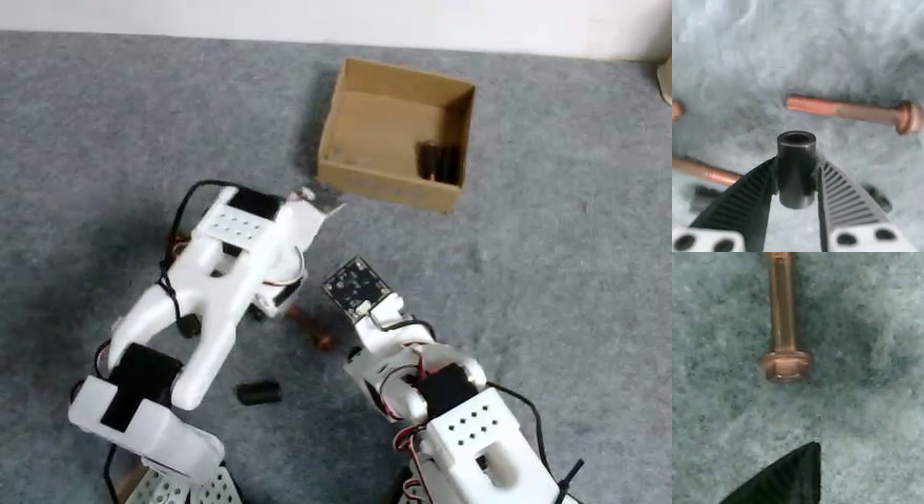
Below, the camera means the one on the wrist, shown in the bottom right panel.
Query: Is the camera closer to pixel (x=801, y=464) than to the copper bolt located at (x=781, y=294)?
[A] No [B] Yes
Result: B
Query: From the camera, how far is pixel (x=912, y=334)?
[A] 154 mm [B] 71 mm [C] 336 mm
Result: A
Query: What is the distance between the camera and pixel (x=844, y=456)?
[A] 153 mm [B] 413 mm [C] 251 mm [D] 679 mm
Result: A
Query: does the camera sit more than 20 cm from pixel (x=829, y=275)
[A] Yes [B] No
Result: B
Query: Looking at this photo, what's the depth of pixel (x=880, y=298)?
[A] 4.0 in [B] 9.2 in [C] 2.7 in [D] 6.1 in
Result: D
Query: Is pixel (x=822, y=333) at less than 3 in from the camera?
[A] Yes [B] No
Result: B
